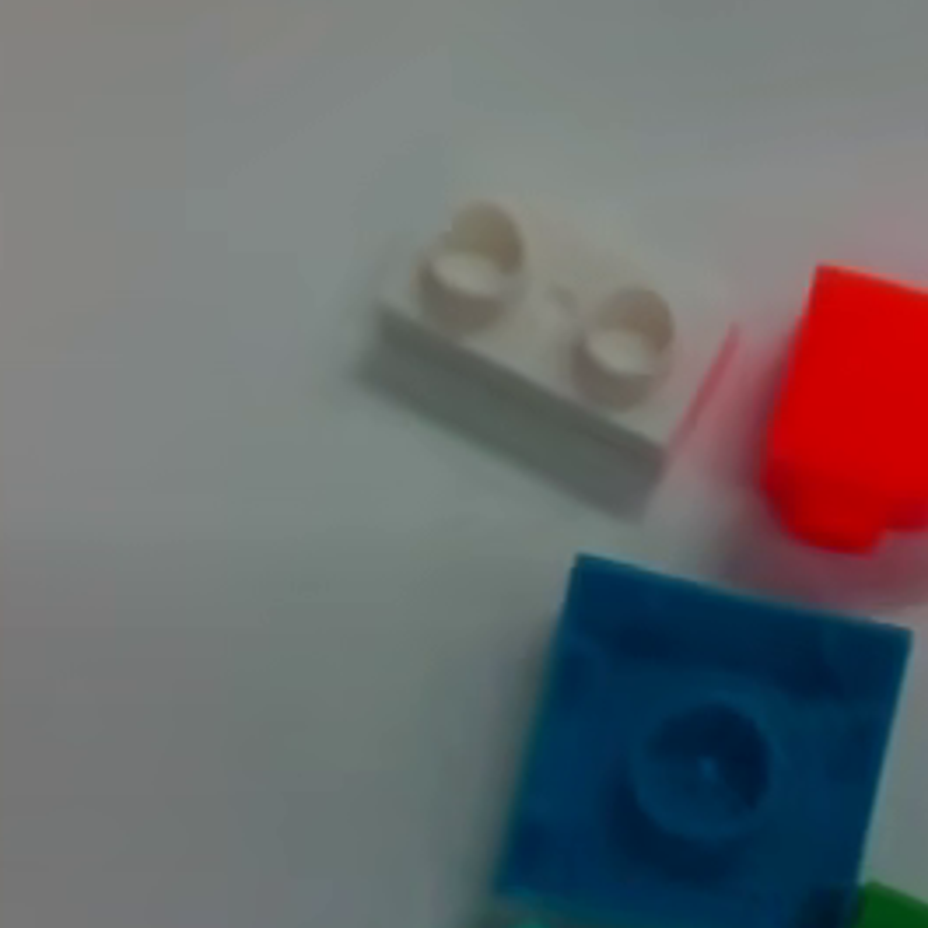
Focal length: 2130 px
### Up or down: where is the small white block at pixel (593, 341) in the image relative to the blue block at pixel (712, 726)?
Up

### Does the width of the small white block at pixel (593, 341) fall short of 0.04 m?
Yes

